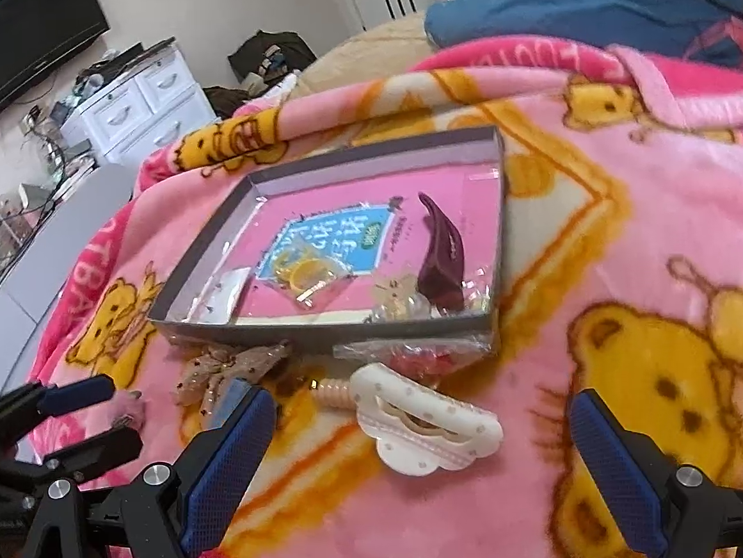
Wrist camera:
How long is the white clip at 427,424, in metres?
close to 0.066 m
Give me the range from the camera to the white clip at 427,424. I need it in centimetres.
Somewhere near 17.9 cm.
